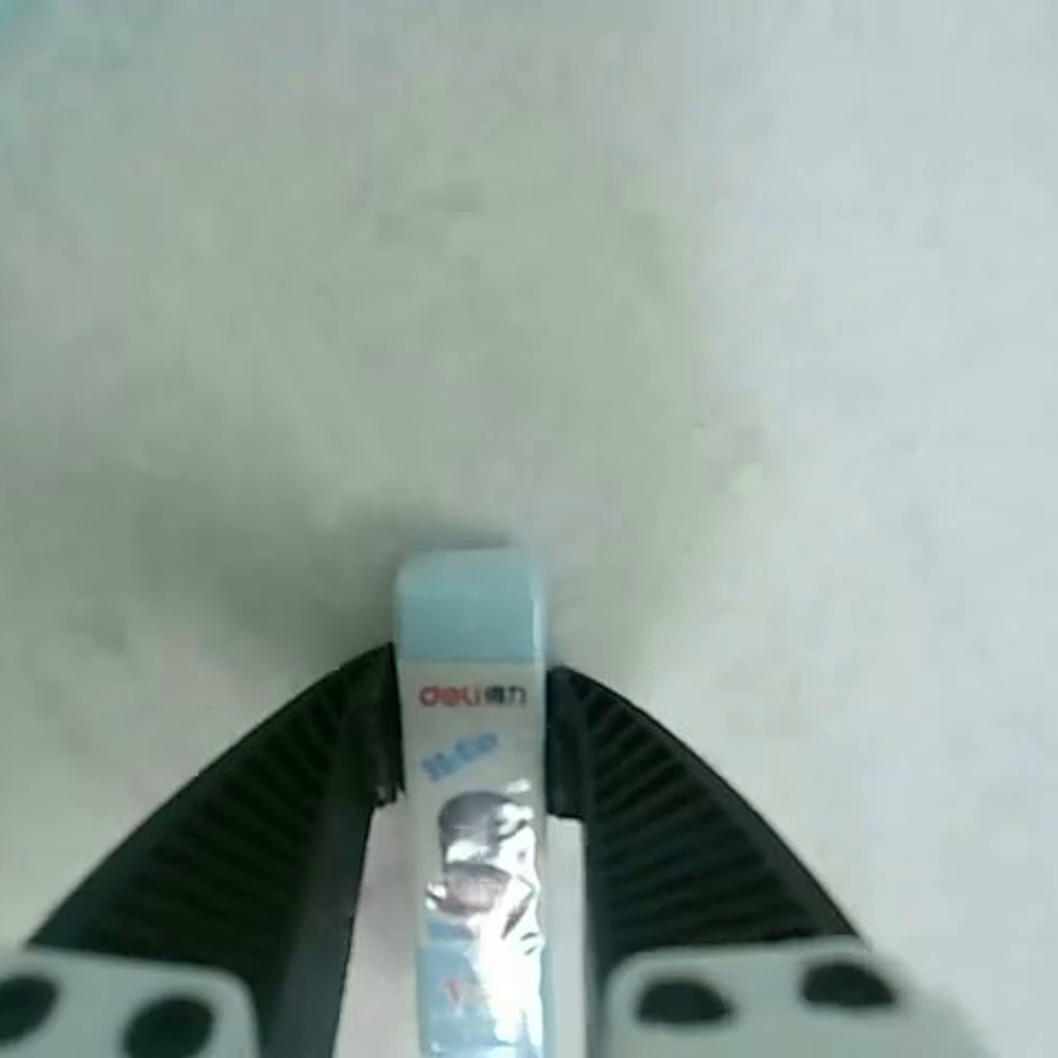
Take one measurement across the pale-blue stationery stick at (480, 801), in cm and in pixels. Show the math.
Real size ≈ 1.7 cm
Edge pixels: (408, 803), (542, 801)
Size in the image = √((542 - 408)² + (803 - 801)²) = 134 px
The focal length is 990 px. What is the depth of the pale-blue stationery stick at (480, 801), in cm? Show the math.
Depth = focal length × real size / size in the image = 990 × 1.7 / 134 = 12.6 cm
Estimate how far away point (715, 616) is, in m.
0.14
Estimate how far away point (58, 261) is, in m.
0.13
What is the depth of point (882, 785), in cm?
14.7
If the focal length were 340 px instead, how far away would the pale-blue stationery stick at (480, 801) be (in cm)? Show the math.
Depth = focal length × real size / size in the image = 340 × 1.7 / 134 = 4.3 cm
